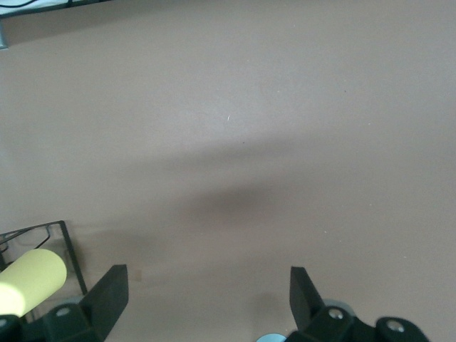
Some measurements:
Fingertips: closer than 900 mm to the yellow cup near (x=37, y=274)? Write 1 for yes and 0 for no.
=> 1
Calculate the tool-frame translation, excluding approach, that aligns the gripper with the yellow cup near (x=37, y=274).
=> 266 mm left and 115 mm down
